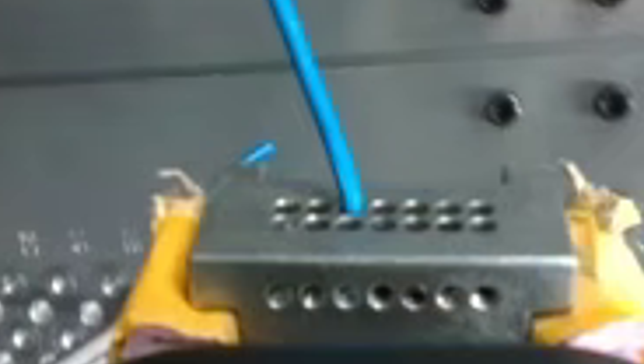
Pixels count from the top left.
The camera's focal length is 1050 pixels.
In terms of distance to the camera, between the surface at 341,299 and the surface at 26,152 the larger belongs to the surface at 26,152.
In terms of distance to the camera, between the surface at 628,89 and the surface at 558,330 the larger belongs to the surface at 628,89.
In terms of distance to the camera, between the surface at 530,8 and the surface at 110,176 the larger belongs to the surface at 110,176.
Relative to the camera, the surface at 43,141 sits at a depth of 13.7 in.
